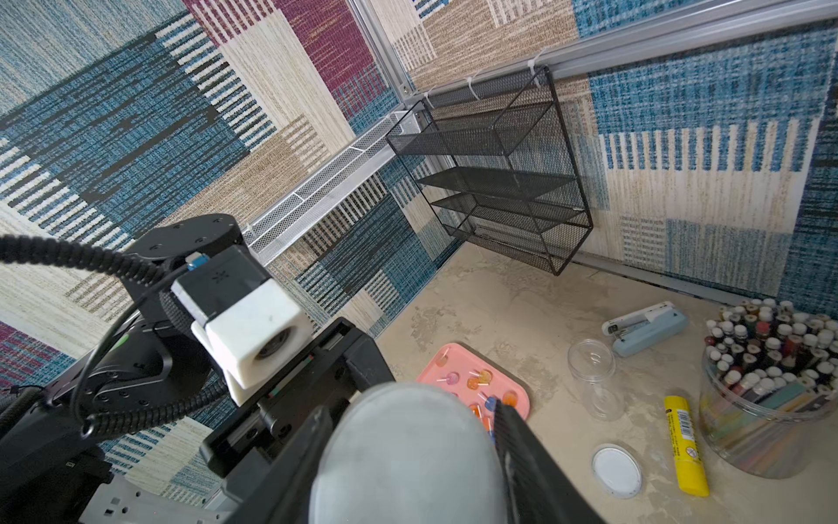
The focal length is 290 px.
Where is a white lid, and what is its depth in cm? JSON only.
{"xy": [618, 474], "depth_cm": 37.8}
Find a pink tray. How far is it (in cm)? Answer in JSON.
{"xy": [464, 363], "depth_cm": 59.8}
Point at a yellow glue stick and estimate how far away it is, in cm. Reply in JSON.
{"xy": [682, 435], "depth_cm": 35.5}
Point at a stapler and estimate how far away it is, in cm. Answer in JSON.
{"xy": [647, 326], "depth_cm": 45.1}
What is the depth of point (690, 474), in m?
0.33
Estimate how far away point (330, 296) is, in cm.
77.0
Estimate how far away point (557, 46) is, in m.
0.40
